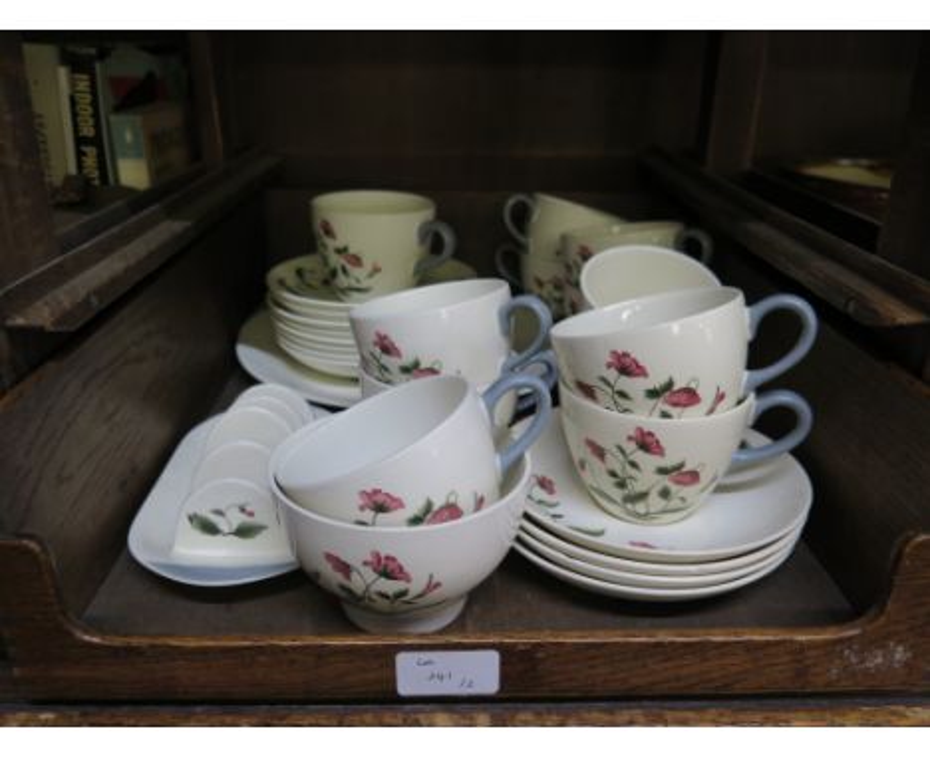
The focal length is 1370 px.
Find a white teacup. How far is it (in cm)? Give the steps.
Location: (408, 454)
Edges: (281, 487), (547, 414)
Apparent size = √((547 − 281)² + (487 − 414)²) = 276 px
Physical size ≈ 12.9 cm
Depth = focal length × physical size ÷ apparent size = 1370 × 12.9 ÷ 276 = 64.0 cm
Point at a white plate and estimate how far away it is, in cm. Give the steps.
Location: (686, 539)
Edges: (527, 501), (805, 515)
Apparent size = √((805 − 527)² + (515 − 501)²) = 278 px
Physical size ≈ 14.7 cm
Depth = focal length × physical size ÷ apparent size = 1370 × 14.7 ÷ 278 = 72.4 cm
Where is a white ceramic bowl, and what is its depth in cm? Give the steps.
Location: (404, 557)
Edges: (299, 561), (509, 547)
Apparent size = √((509 − 299)² + (561 − 547)²) = 210 px
Physical size ≈ 9.8 cm
Depth = focal length × physical size ÷ apparent size = 1370 × 9.8 ÷ 210 = 63.9 cm
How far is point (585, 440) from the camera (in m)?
0.720
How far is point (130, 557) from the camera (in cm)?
73.0
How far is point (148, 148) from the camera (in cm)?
96.9
